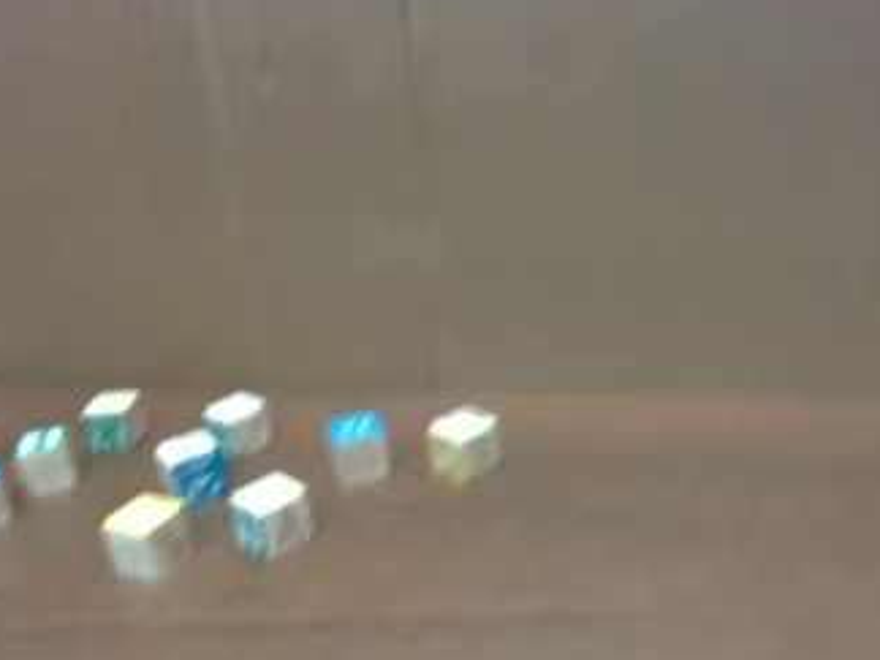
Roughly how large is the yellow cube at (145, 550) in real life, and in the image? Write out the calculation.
Physical span: about 4.7 cm
Edges: (145, 492), (145, 582)
Apparent span = 582 - 492 = 90 px
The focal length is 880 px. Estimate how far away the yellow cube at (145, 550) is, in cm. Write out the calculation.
Distance from the camera = focal length * physical span / apparent span = 880 * 4.7 / 90 = 46.0 cm
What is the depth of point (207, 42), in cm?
58.1
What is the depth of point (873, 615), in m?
0.389
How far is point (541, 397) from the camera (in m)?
0.626
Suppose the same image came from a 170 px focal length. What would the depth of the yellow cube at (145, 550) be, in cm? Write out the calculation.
Distance from the camera = focal length * physical span / apparent span = 170 * 4.7 / 90 = 8.9 cm
